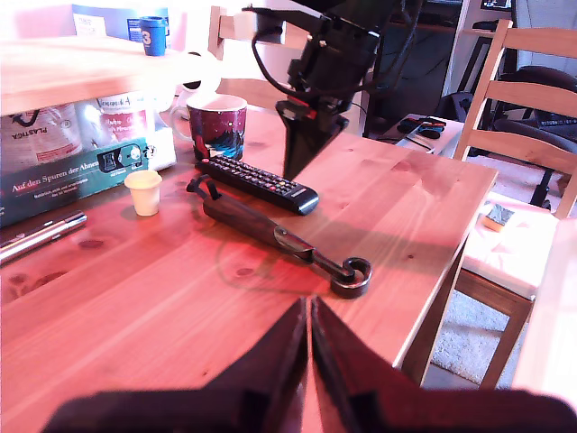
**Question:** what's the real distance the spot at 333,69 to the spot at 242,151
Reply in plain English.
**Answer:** About 0.289 m.

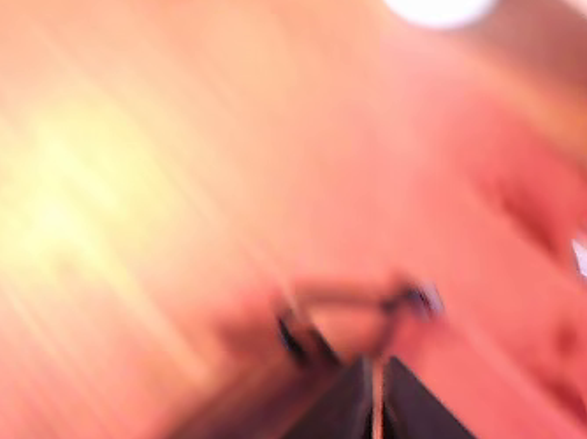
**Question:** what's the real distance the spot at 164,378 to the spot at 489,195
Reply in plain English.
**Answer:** About 0.168 m.

